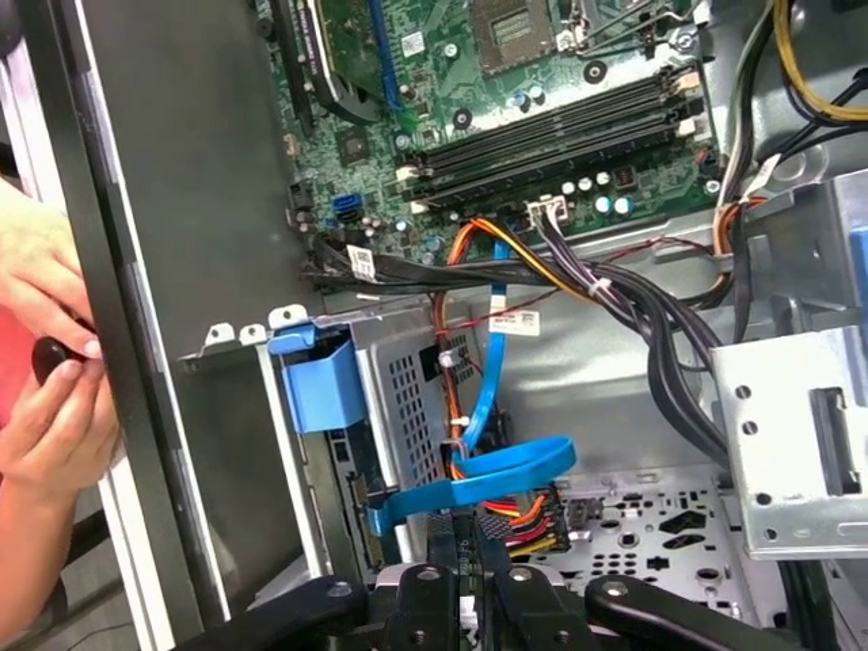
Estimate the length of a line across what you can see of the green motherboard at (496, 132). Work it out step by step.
Real span ≈ 25.3 cm
Edges: (285, 132), (712, 132)
Apparent span = 712 − 285 = 427 px
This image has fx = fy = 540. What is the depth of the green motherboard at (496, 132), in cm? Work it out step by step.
Depth = focal length × real span / apparent span = 540 × 25.3 / 427 = 32.0 cm
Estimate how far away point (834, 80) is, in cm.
25.2
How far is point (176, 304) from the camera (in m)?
0.23
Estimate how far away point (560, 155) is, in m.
0.29
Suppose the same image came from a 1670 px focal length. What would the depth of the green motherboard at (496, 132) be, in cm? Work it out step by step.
Depth = focal length × real span / apparent span = 1670 × 25.3 / 427 = 98.9 cm
